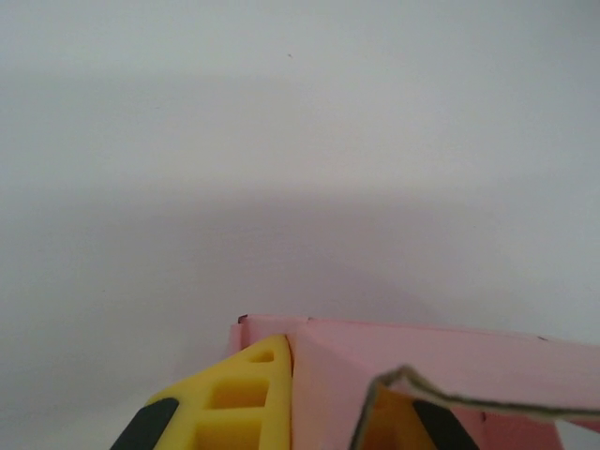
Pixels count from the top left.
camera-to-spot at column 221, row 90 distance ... 10.0 inches
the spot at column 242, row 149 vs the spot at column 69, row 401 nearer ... the spot at column 69, row 401
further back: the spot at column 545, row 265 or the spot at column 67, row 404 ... the spot at column 545, row 265
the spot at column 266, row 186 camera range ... 9.1 inches
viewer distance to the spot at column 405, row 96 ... 12.2 inches
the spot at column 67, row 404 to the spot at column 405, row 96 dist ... 12.1 inches
